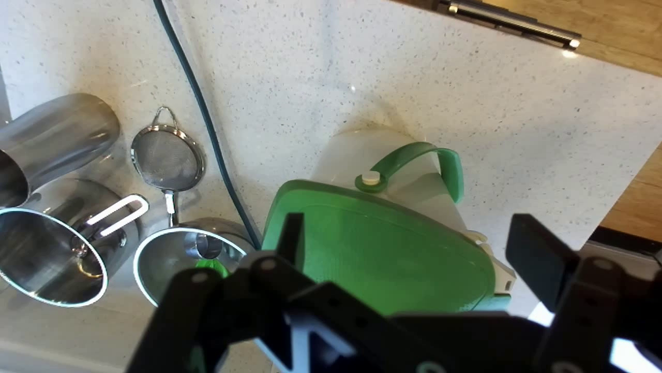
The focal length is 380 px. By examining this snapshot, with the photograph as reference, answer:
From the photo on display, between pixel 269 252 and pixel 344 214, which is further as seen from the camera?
pixel 344 214

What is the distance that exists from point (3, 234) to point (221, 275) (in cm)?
60.1

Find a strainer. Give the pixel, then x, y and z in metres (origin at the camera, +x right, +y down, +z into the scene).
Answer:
(167, 158), at (-0.228, -0.040, 0.523)

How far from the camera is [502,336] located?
8.9 cm

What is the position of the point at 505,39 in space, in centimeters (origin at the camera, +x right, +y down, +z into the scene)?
(19.1, -16.4, 42.1)

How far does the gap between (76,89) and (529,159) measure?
601mm

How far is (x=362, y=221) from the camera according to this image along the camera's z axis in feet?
0.86

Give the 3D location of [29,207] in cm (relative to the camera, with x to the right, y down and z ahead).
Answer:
(-39.6, 2.6, 49.5)

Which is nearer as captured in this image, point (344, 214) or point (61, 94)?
point (344, 214)

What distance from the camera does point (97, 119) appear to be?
1.614ft

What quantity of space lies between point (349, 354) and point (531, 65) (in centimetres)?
45.2

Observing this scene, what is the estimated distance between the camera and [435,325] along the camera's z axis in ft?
0.30

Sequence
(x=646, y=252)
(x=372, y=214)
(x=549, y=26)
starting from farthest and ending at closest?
(x=646, y=252) → (x=549, y=26) → (x=372, y=214)

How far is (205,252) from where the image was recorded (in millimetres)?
575

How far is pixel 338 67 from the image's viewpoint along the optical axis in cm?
45.4

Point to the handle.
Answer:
[449,165]

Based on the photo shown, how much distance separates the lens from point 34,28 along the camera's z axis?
1.540 feet

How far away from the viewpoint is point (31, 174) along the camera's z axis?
38.9cm

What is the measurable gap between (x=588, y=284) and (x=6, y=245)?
0.69m
